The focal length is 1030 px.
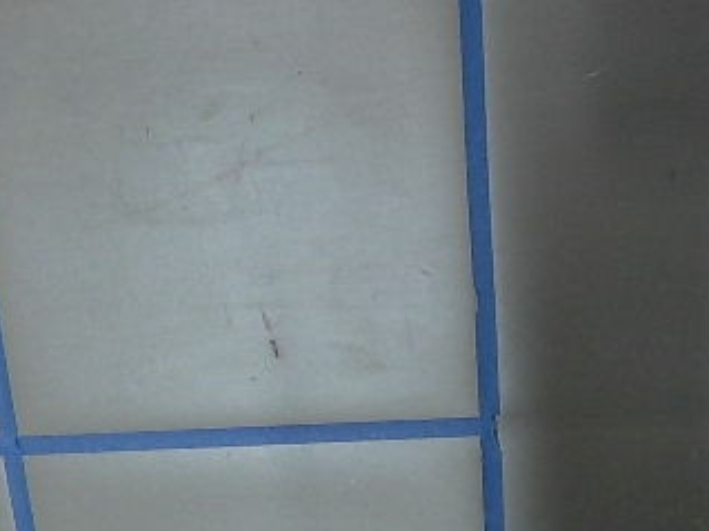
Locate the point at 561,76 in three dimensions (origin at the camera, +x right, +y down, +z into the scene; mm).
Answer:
(92, -84, 456)

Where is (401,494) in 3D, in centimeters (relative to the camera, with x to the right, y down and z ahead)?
(2.3, 11.4, 51.2)

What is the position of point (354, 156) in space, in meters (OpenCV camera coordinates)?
(0.000, -0.050, 0.475)

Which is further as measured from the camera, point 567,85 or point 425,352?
point 425,352

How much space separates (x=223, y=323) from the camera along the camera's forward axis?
1.646 feet

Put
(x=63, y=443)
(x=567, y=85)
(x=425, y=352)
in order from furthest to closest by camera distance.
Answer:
(x=63, y=443) > (x=425, y=352) > (x=567, y=85)

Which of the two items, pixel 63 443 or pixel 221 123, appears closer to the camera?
pixel 221 123

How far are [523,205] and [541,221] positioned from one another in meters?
0.011

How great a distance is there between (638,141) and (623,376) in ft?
0.369

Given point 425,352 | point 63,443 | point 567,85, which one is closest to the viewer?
point 567,85

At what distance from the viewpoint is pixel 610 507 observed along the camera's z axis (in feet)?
1.646

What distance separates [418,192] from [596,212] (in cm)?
8.2

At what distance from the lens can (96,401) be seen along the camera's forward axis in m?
0.519

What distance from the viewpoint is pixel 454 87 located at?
463 millimetres

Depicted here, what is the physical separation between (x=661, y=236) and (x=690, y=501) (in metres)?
0.134

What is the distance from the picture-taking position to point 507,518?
50.9 cm

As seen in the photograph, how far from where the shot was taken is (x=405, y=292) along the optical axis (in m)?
0.488

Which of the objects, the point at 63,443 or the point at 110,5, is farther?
the point at 63,443

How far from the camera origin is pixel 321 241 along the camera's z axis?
0.487m

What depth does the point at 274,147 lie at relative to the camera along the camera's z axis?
18.85 inches

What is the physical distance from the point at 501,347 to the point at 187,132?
178 mm

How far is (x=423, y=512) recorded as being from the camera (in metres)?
0.513

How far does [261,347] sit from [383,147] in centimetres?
11.5
